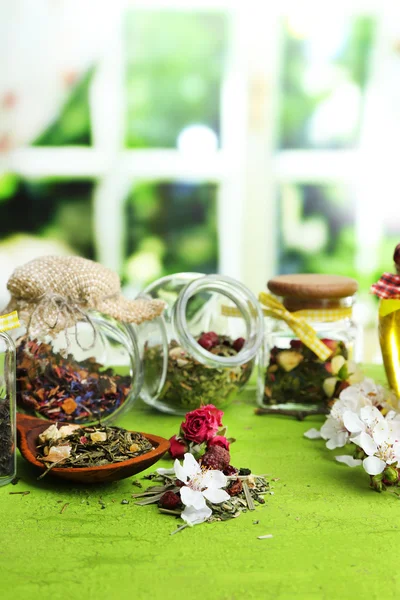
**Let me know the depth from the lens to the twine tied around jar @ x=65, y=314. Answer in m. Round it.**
0.79 metres

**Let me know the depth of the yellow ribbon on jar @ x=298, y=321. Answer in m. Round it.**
0.84 metres

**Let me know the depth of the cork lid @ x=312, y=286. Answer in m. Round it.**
0.84 metres

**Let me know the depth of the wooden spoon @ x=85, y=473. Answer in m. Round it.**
0.70 metres

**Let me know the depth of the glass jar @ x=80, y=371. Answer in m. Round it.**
0.79 metres

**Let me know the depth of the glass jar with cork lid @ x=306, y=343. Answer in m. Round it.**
0.84 metres

